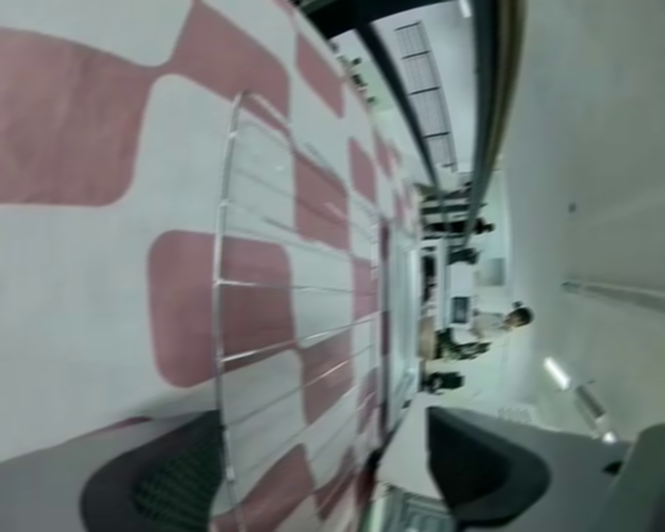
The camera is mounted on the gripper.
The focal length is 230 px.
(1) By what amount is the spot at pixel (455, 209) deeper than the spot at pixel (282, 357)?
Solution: How much farther the spot at pixel (455, 209) is than the spot at pixel (282, 357) from the camera: 1348 millimeters.
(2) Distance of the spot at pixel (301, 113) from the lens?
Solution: From the viewpoint of this photo, the spot at pixel (301, 113) is 165 millimeters away.
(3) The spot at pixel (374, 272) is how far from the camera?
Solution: The depth of the spot at pixel (374, 272) is 284 millimeters.
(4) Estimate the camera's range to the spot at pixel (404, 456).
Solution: Looking through the camera, the spot at pixel (404, 456) is about 248 millimeters away.
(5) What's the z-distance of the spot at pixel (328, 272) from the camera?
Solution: From the lens, the spot at pixel (328, 272) is about 187 millimeters away.
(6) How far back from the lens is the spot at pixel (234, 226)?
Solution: In this image, the depth of the spot at pixel (234, 226) is roughly 109 millimeters.
